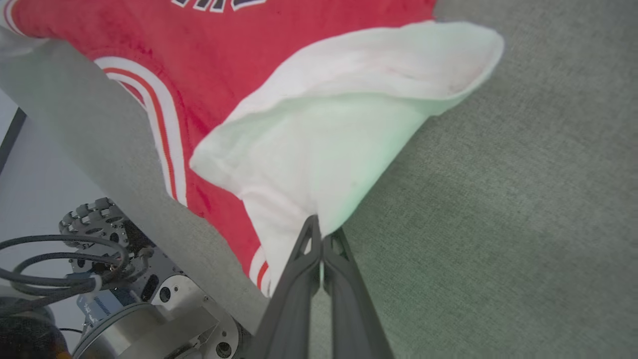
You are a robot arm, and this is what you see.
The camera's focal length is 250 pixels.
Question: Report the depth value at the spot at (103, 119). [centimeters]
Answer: 22.9

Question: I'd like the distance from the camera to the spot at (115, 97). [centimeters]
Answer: 22.1

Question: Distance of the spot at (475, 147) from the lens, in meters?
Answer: 0.129

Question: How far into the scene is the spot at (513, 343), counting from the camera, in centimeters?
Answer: 12.1

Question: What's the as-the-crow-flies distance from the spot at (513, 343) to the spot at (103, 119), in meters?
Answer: 0.359

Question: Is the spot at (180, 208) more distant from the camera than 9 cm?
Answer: yes

